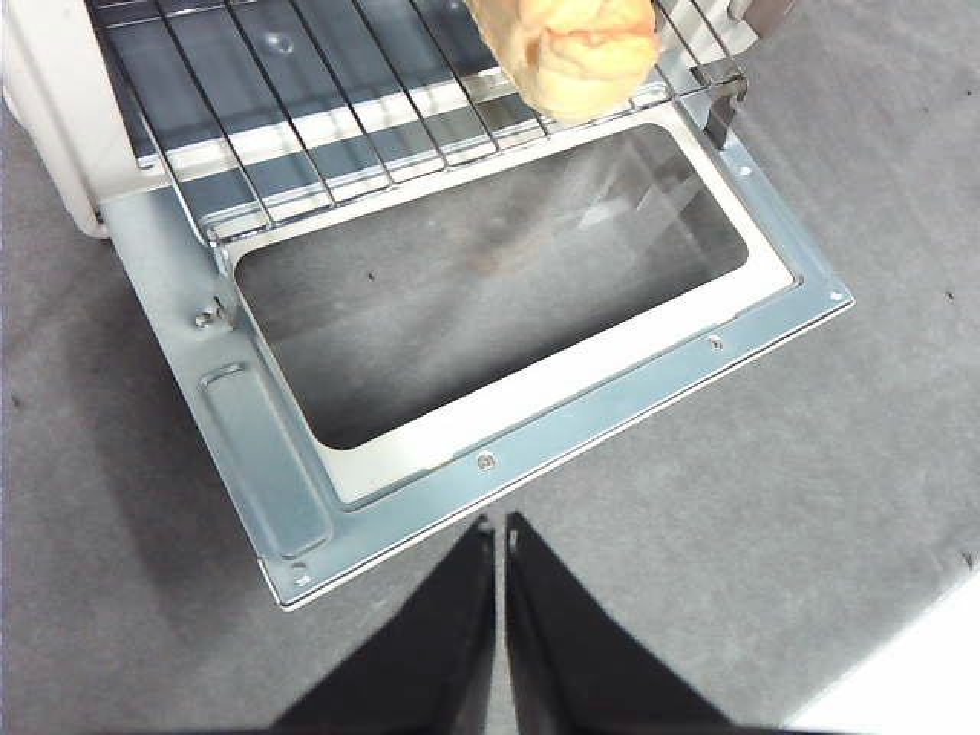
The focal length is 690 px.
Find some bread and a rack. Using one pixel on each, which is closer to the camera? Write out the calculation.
Bread: pixel (576, 57), depth ≈ 24.6 cm
Rack: pixel (322, 137), depth ≈ 28.7 cm
Comparison: 24.6 < 28.7
Closer to the camera: bread
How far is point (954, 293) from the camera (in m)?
0.424
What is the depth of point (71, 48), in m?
0.189
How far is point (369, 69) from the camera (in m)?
0.322
